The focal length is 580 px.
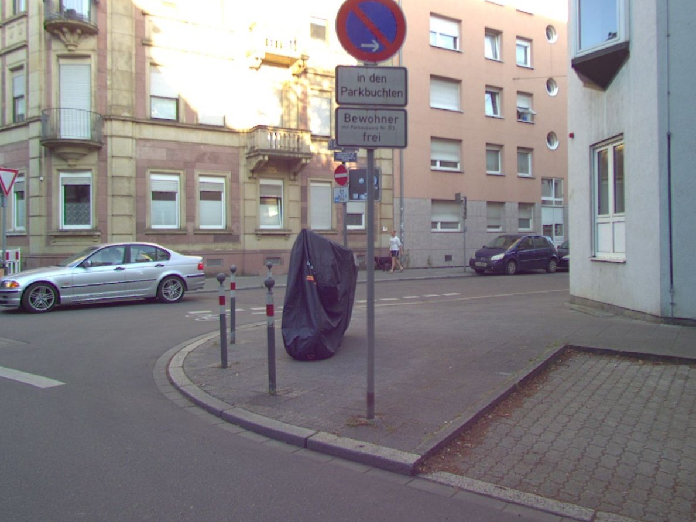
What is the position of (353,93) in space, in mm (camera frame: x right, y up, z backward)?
(48, 1286, -4545)

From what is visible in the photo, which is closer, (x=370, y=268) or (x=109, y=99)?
(x=370, y=268)

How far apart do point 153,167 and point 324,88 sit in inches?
623

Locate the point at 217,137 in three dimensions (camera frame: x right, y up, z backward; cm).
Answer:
(-461, 422, -2023)

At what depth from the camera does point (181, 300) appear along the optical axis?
48.0 feet

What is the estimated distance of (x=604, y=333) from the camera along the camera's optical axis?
819cm

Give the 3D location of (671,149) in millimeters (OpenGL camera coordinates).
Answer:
(4753, 1599, -8684)

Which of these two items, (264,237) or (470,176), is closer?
(264,237)

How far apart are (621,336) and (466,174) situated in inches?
780

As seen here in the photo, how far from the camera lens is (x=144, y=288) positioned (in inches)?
502

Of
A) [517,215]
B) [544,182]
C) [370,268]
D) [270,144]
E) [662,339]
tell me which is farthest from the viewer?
[544,182]

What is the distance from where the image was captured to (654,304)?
29.8 feet

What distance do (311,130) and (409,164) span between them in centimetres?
485

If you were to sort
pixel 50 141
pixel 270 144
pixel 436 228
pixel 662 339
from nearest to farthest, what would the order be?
pixel 662 339
pixel 50 141
pixel 270 144
pixel 436 228

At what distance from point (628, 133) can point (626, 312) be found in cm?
290

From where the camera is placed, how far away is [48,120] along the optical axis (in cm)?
1789

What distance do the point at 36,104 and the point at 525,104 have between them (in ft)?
73.6

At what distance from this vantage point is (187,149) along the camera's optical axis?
64.6 ft

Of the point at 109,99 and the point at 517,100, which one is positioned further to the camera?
the point at 517,100

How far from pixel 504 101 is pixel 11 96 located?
2140 cm

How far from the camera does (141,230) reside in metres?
18.9

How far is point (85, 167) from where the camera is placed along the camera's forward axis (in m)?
17.9

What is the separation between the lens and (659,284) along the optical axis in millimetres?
8967
